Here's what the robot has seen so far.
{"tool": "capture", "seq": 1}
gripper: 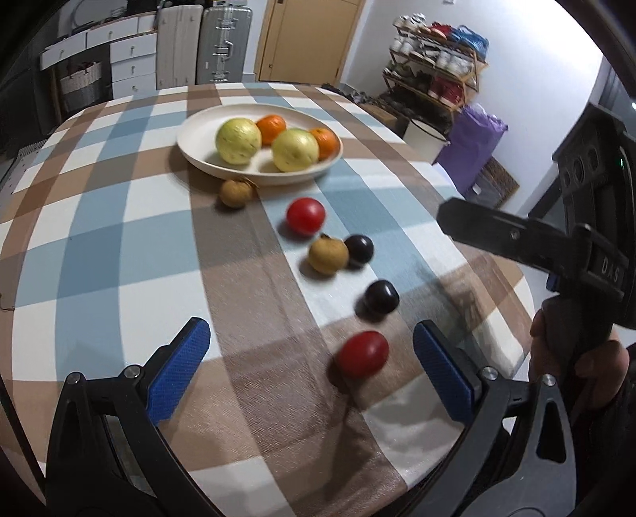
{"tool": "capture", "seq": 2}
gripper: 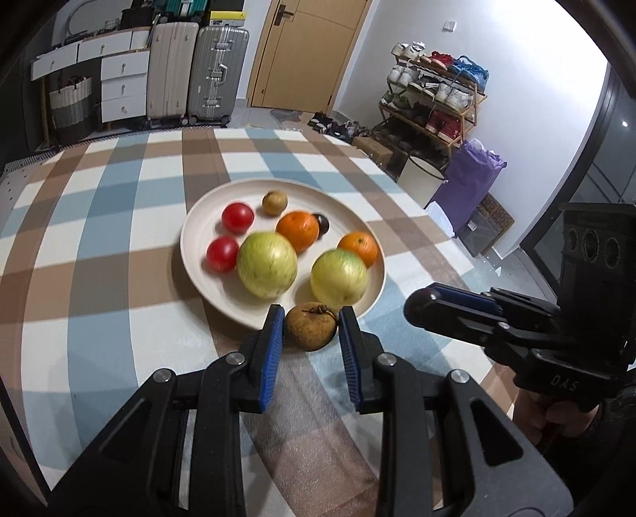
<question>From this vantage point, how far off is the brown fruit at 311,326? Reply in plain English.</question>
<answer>Estimated at 0.130 m.</answer>
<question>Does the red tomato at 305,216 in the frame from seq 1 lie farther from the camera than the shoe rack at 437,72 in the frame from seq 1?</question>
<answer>nope</answer>
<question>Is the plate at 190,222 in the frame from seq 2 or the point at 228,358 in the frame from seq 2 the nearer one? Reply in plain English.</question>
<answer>The point at 228,358 in the frame from seq 2 is closer.</answer>
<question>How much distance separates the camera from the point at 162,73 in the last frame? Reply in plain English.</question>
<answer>Somewhere near 1.186 m.</answer>
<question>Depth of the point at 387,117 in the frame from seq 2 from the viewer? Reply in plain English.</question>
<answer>Depth: 1.967 m.</answer>
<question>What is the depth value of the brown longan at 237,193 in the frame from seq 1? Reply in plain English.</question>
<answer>Maybe 0.229 m.</answer>
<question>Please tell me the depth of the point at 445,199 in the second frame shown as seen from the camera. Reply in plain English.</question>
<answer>The point at 445,199 in the second frame shown sits about 1.470 m away.</answer>
